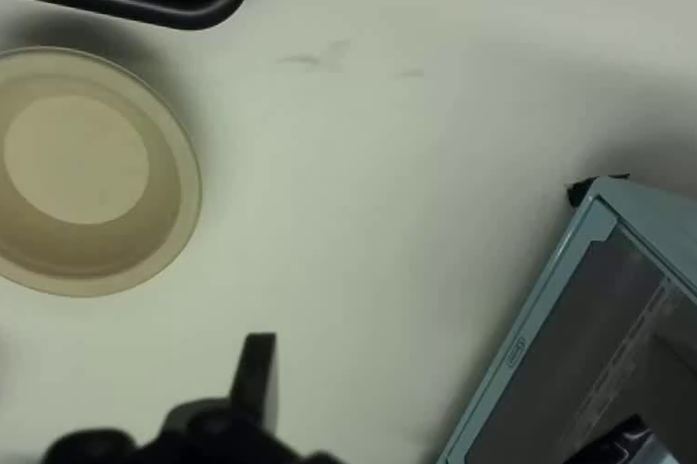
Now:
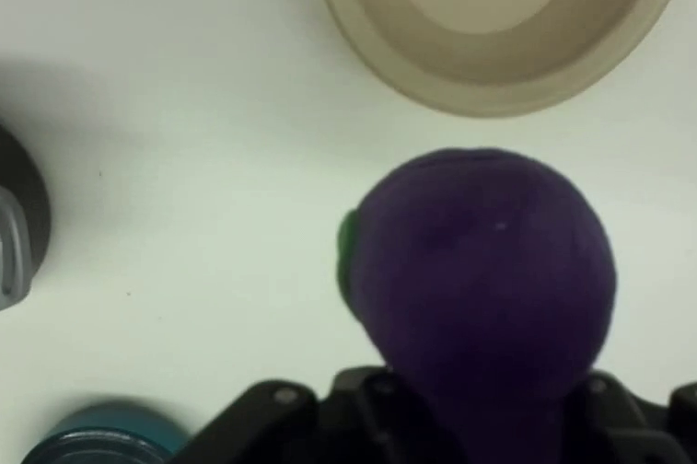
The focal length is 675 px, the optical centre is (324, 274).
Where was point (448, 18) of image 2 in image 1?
[56, 216]
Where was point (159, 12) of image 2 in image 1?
out of view
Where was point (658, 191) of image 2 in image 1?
[224, 320]
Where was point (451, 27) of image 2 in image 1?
[59, 221]
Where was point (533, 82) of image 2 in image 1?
[104, 278]
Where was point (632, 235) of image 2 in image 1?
[210, 345]
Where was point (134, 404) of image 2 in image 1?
out of view
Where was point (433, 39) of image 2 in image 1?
[42, 234]
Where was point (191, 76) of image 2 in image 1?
out of view
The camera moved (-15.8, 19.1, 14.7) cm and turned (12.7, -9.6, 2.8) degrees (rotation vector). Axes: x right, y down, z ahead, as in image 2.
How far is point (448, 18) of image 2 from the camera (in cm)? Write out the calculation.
In image 1: (56, 216)
Lens distortion: small
Without the rotation = (56, 216) rotated by (-12.7, 9.6, -2.8) degrees = (180, 376)
Disparity in y = 376 - 18 = 358 px
Pixels from centre = 376 - 274 = 102 px
Depth = (focal length * move down - pixels from centre * move ahead) / disparity = (675 * 19.1 - 102 * 14.7) / 358 = (12892.5 - 1499.4) / 358 = 11393.1 / 358 = 31.8 cm
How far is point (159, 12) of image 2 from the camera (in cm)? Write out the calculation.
In image 1: out of view, so can't triangulate
Depth: about 32.2 cm
